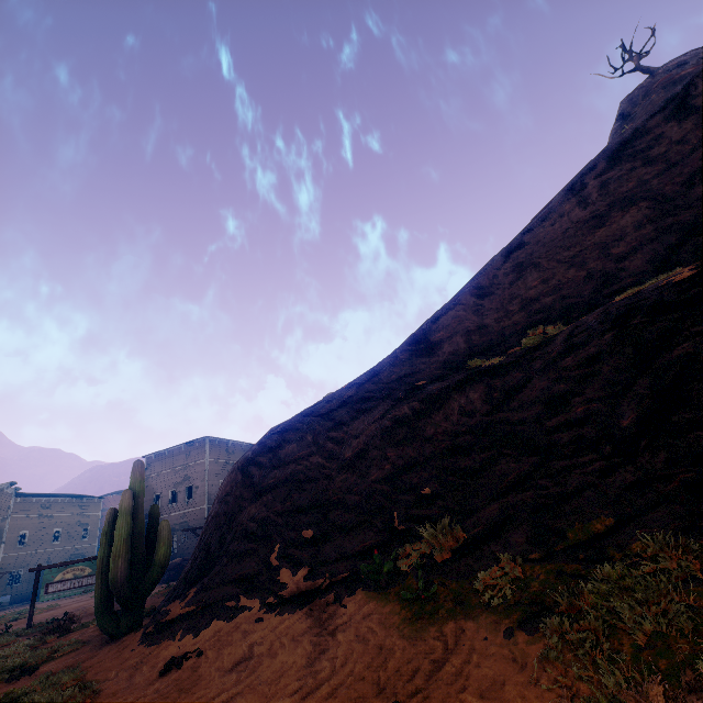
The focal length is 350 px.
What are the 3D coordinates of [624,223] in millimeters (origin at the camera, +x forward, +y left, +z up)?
(10555, -8196, 3843)

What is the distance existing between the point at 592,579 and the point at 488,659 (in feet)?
4.47

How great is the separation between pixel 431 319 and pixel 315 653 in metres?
11.8

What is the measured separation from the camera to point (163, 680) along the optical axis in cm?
520

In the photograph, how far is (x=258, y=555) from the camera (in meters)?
8.22

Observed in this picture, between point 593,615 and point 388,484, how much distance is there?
528 centimetres

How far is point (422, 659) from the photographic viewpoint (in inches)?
146

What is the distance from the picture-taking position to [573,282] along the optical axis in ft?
35.9

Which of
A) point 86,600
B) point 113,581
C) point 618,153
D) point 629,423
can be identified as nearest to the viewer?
point 629,423

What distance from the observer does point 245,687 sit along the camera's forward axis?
4.32 metres

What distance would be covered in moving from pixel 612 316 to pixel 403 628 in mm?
7041

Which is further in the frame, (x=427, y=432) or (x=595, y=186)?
(x=595, y=186)

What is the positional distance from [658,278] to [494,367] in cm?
409

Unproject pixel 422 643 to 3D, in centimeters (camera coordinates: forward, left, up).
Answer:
(399, -81, -331)

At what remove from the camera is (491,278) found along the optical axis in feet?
45.3

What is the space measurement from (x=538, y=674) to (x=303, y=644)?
3.24 metres

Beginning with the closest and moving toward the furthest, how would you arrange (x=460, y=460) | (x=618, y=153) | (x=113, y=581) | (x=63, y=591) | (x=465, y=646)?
1. (x=465, y=646)
2. (x=460, y=460)
3. (x=113, y=581)
4. (x=618, y=153)
5. (x=63, y=591)

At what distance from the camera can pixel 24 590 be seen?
40094 millimetres

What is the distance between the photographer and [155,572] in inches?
344

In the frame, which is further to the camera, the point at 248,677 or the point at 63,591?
the point at 63,591

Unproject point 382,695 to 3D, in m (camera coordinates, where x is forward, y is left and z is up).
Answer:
(3.43, -0.31, -3.36)

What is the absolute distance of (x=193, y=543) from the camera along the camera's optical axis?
3008 centimetres

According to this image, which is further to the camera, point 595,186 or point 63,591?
point 63,591
